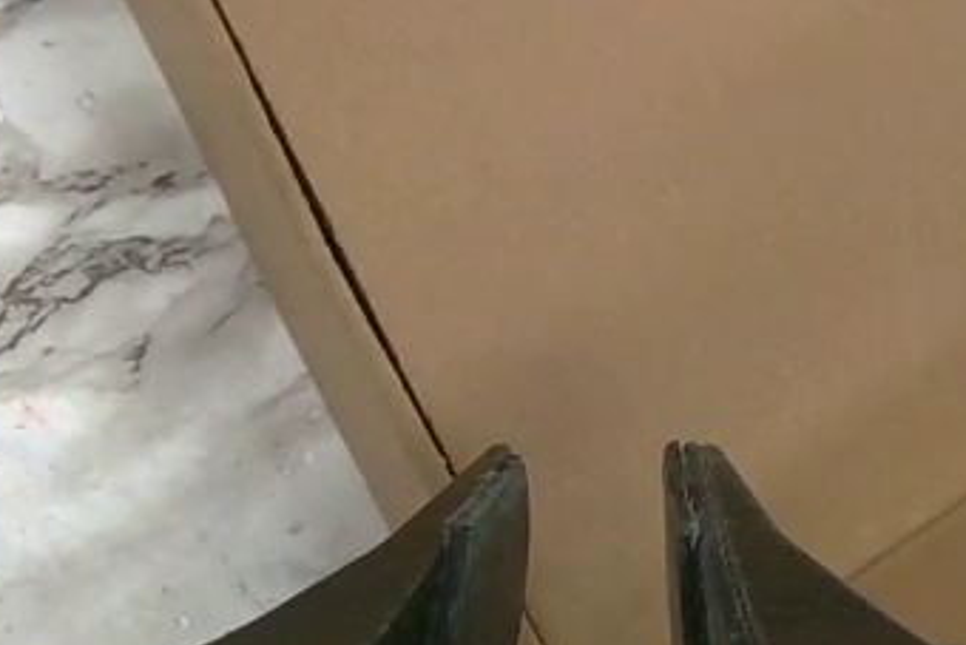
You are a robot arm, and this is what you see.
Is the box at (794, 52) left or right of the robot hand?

The box at (794, 52)? right.

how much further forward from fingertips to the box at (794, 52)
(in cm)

Something like 9.7 centimeters.

